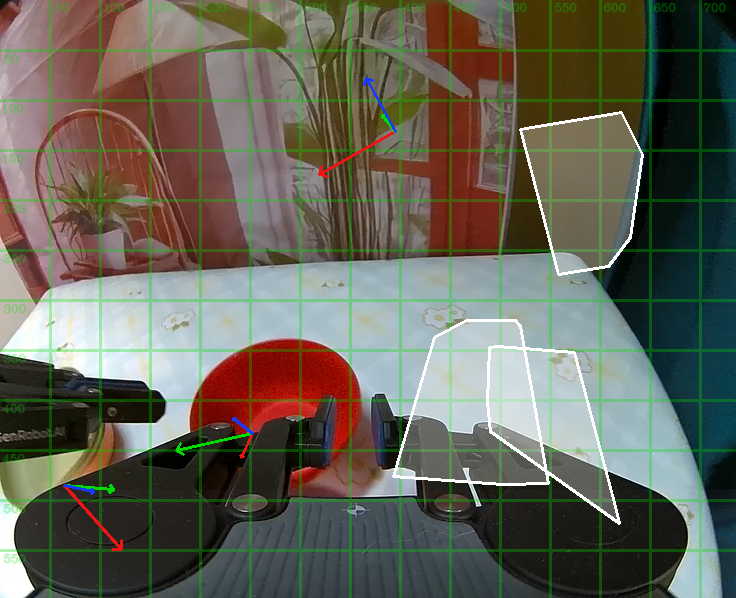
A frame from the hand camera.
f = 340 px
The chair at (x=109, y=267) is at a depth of 595 millimeters.
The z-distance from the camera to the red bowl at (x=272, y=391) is 272 millimeters.
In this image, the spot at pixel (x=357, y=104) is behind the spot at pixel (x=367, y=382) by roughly 68 millimeters.
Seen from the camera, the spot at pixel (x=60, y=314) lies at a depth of 448 millimeters.
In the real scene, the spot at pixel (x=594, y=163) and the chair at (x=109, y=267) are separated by 897 millimeters, point to point.
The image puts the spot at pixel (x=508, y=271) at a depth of 407 millimeters.
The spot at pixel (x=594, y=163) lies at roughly 356 millimeters from the camera.
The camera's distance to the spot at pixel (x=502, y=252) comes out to 464 millimeters.
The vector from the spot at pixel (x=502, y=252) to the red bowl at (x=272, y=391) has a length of 381 millimeters.
